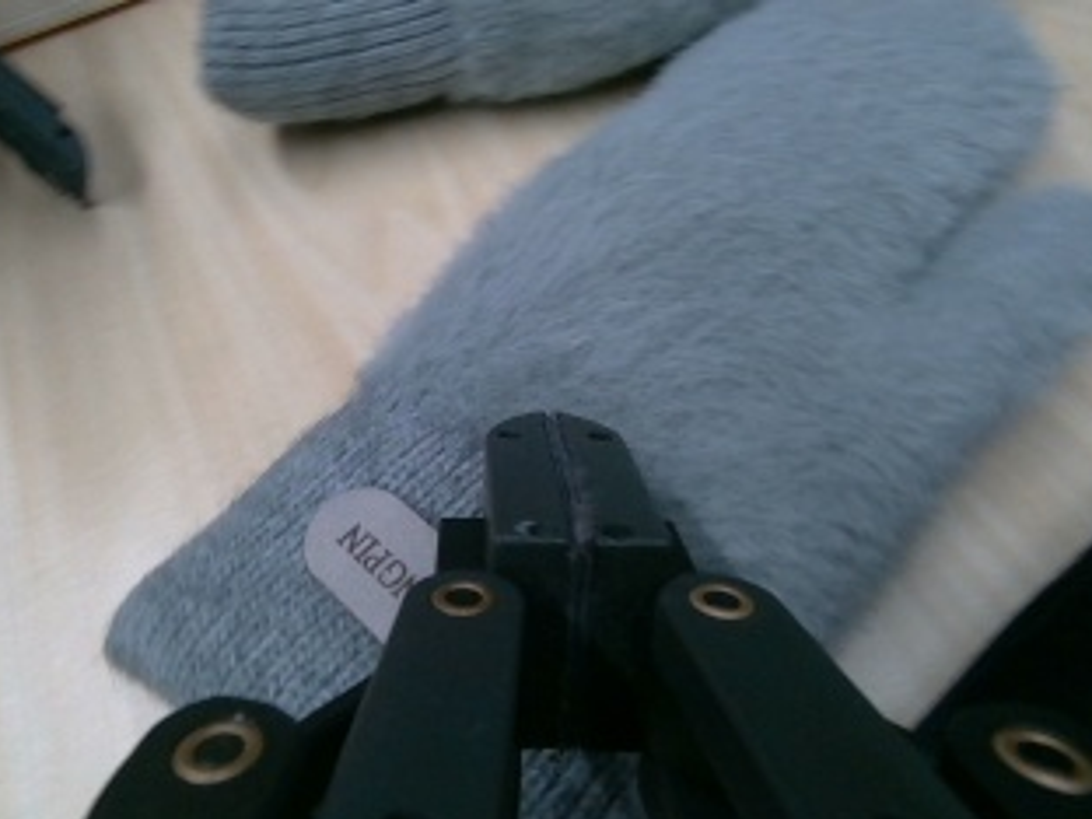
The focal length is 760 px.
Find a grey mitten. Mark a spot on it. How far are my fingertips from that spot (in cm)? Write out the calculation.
Where the fingertips would meet: at (531, 463), depth: about 11.2 cm
Grey mitten: at (309, 61), depth: about 18.5 cm
Ahead = object depth - fingertip depth = 18.5 - 11.2 = 7.3 cm
Right of the fingertips: about -4.8 cm
Down from the fingertips: about -9.4 cm
Straight-line distance = sqrt(ahead^2 + right^2 + down^2) = sqrt(7.3^2 + (-4.8)^2 + (-9.4)^2) = 12.8 cm
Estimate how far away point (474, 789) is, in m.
0.052
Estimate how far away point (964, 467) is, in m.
0.134
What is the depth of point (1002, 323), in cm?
12.1
